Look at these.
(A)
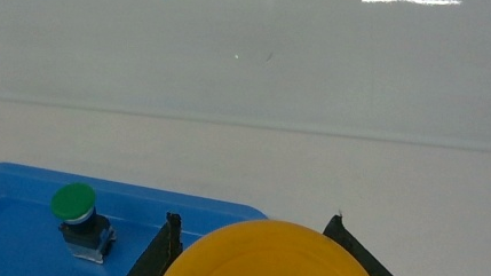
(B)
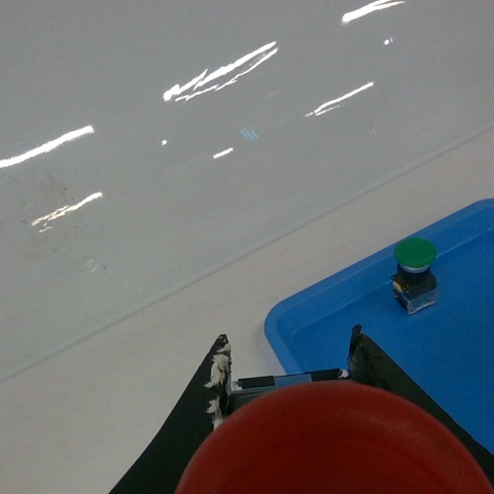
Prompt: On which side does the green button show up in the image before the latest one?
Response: Left.

